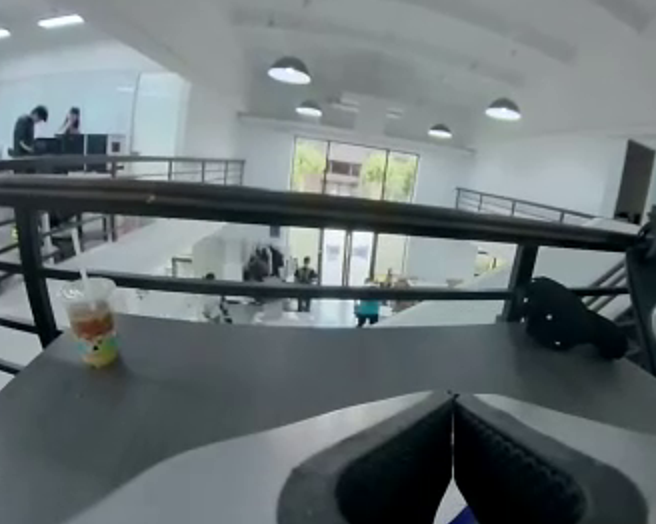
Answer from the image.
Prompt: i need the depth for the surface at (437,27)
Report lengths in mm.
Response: roughly 3658 millimeters

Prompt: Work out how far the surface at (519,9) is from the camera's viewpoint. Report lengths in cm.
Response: roughly 270.3 centimeters

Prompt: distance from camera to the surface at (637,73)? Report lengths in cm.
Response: roughly 218.6 centimeters

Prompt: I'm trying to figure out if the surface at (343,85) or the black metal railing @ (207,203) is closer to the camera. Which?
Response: the black metal railing @ (207,203)

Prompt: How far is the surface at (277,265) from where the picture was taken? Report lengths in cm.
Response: roughly 751.4 centimeters

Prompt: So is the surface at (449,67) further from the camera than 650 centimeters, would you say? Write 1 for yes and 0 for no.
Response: 0

